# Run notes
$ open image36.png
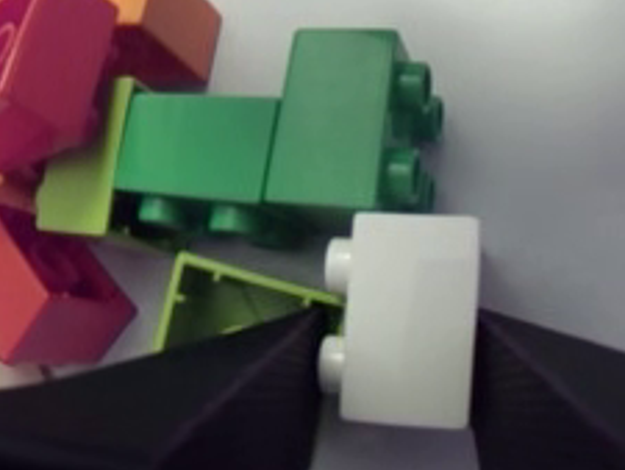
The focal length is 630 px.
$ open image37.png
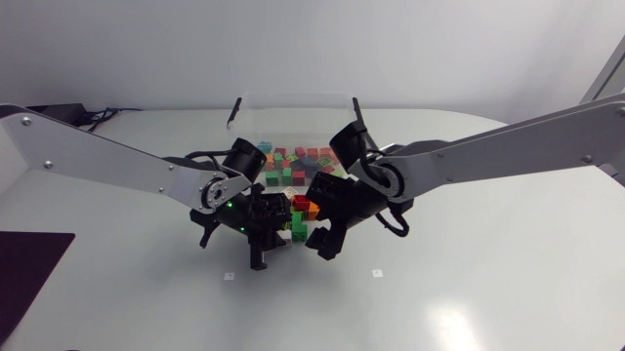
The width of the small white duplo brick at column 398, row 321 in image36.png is 2.0 centimeters.
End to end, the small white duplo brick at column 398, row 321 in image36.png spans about 3.3 centimeters.
